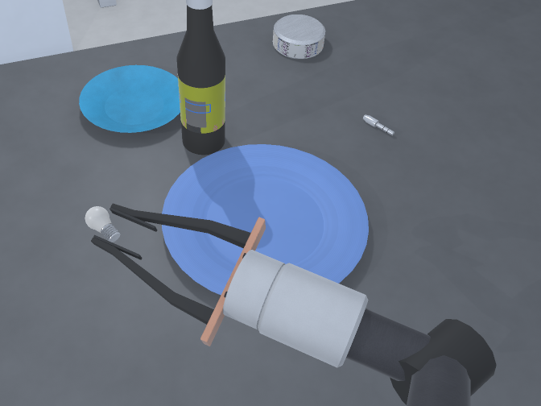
the spot at (x=360, y=79) or the bulb at (x=101, y=223) farther away ... the spot at (x=360, y=79)
the can at (x=299, y=36) or the spot at (x=264, y=320) farther away ... the can at (x=299, y=36)
the spot at (x=200, y=308) or the plate at (x=130, y=98) farther away ... the plate at (x=130, y=98)
the spot at (x=396, y=389) or the spot at (x=303, y=79) farther away ... the spot at (x=303, y=79)
the spot at (x=147, y=89) or the spot at (x=344, y=274) farther away ... the spot at (x=147, y=89)
straight-line distance the spot at (x=396, y=389) to the plate at (x=130, y=98) ... 60.2 centimeters
